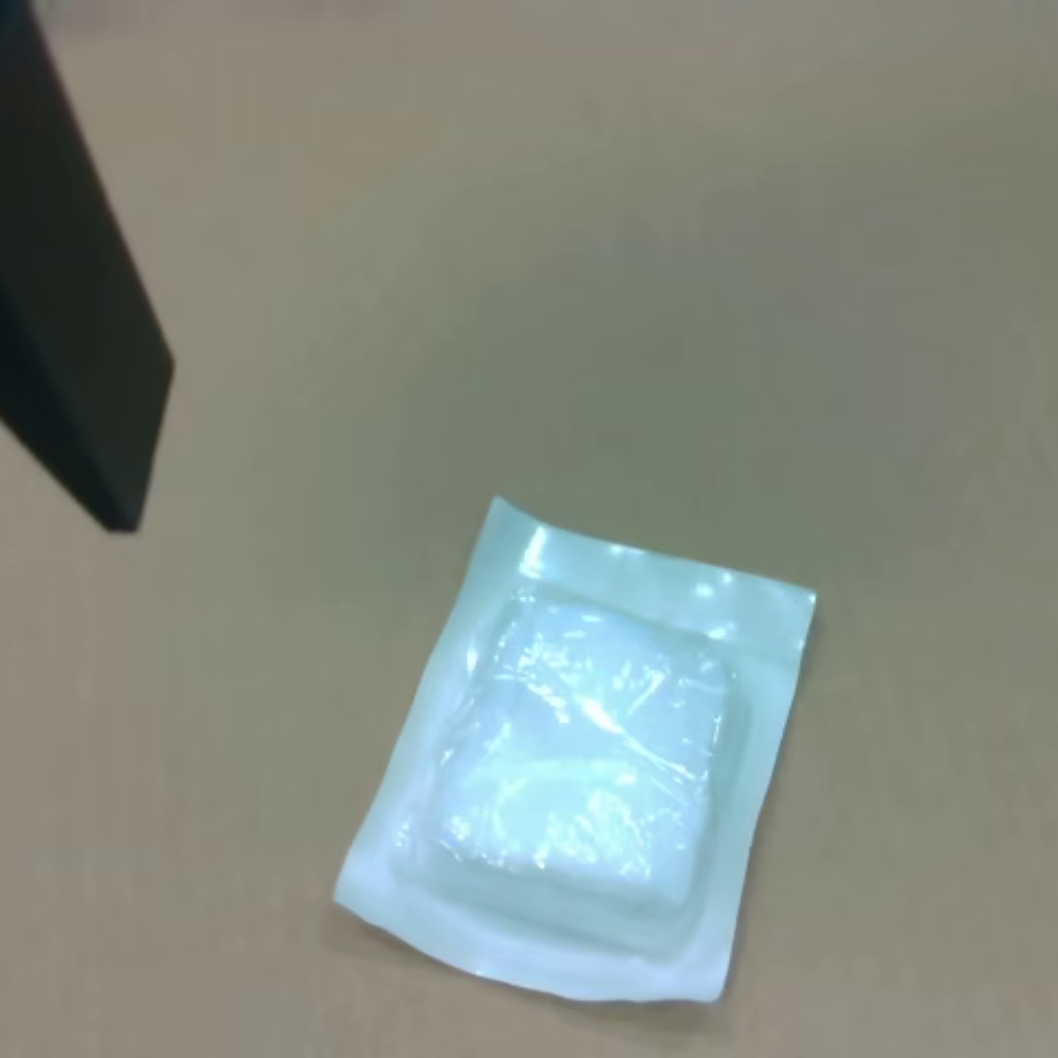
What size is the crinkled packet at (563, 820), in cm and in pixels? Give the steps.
Real size ≈ 8.8 cm
Endpoints: (516, 983), (643, 550)
Size in the image = √((643 − 516)² + (983 − 550)²) = 451 px
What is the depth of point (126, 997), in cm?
23.9
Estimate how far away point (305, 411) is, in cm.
29.3
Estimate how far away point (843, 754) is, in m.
0.266
